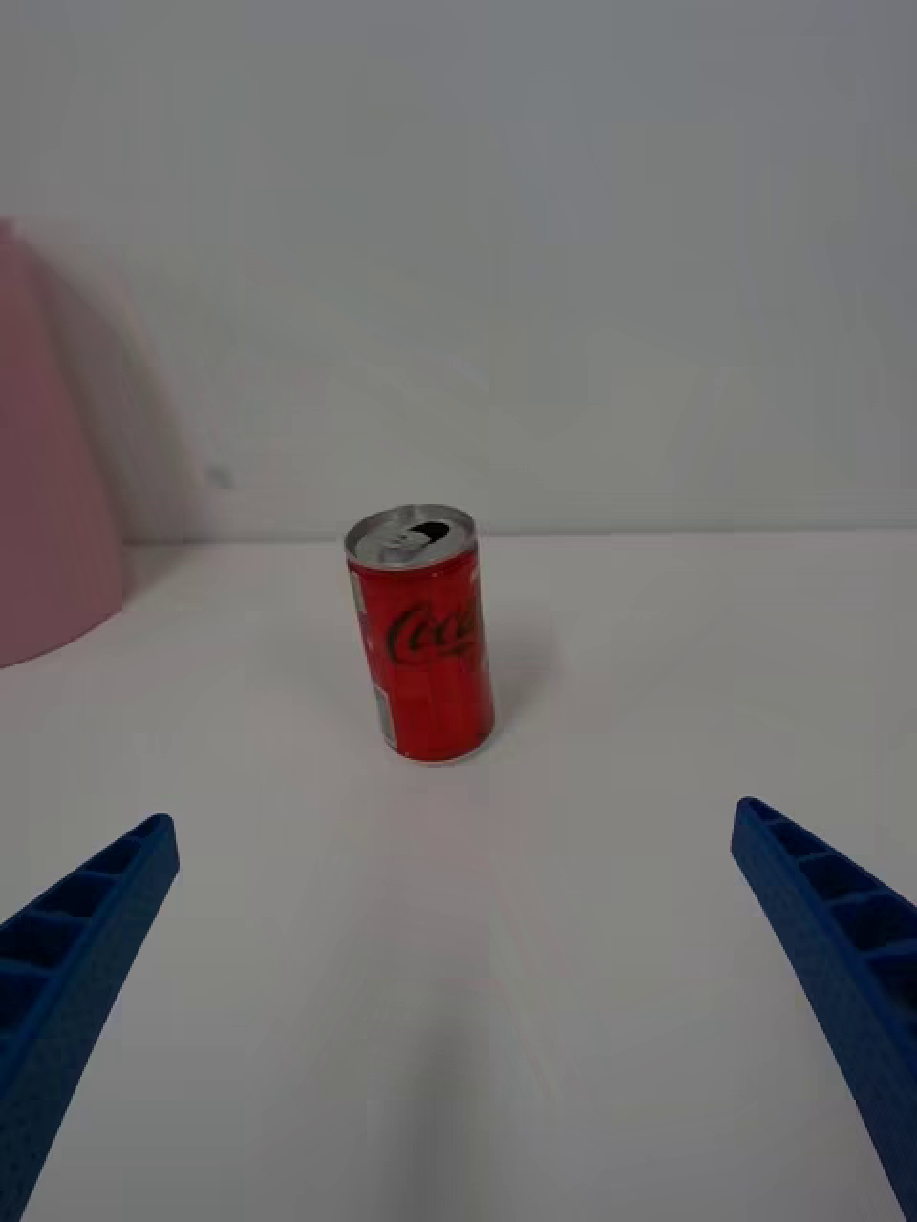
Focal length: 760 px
### Would the can at (425, 638) make it through a 3 centimetres-wide passage?
nope

### Length of the can at (425, 638)?
11.3 centimetres

